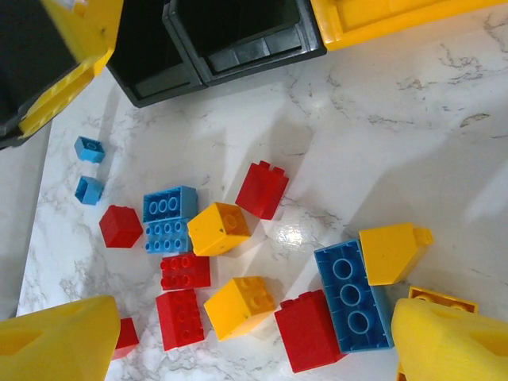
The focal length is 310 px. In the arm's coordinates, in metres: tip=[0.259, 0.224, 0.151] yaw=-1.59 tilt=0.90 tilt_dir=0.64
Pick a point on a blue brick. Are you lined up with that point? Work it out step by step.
Blue brick: pixel (359, 305)
Where the gripper would land if lowered straight down: (377, 292)
Gap right in the picture ≈ -0.013 m
Gap up in the picture ≈ -0.009 m
Picture right, in the arm's axes = (cos(yaw), sin(yaw)) = (cos(-1.59), sin(-1.59)) = (-0.019, -1.000)
Picture up, in the arm's axes = (-sin(yaw), cos(yaw)) = (1.000, -0.019)
Move = gap right × picture right + gap up × picture up = -0.013 × (-0.019, -1.000) + (-0.009) × (1.000, -0.019) = (-0.009, 0.013) m
Goal = tip + move = (0.259, 0.224) + (-0.009, 0.013) = (0.250, 0.237) m
Length of the move = √((-0.009)² + 0.013²) = 0.016 m
Lined up (within 0.02 m)? 0.016 < 0.02, so yes
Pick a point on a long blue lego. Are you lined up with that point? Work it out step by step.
Long blue lego: pixel (167, 236)
Where the gripper would land if lowered straight down: (377, 292)
Gap right in the picture ≈ -0.200 m
Gap up in the picture ≈ 0.043 m
Picture right, in the arm's axes = (cos(yaw), sin(yaw)) = (cos(-1.59), sin(-1.59)) = (-0.019, -1.000)
Picture up, in the arm's axes = (-sin(yaw), cos(yaw)) = (1.000, -0.019)
Move = gap right × picture right + gap up × picture up = -0.200 × (-0.019, -1.000) + 0.043 × (1.000, -0.019) = (0.047, 0.199) m
Goal = tip + move = (0.259, 0.224) + (0.047, 0.199) = (0.306, 0.423) m
Length of the move = √(0.047² + 0.199²) = 0.204 m
Lined up (within 0.02 m)? 0.204 ≥ 0.02, so no
